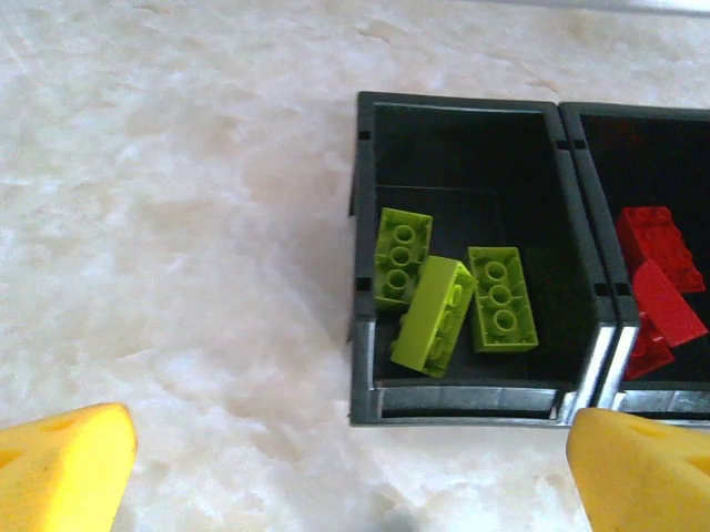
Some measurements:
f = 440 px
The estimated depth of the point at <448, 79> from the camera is 0.38 meters.
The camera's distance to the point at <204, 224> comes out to 0.30 meters.
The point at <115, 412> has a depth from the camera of 0.09 meters.
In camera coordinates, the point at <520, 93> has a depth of 0.37 meters.
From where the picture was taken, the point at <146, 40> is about 0.38 meters away.
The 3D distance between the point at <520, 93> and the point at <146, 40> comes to 0.33 meters.
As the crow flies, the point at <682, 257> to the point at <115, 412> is 0.33 meters.
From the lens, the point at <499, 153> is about 0.28 meters away.
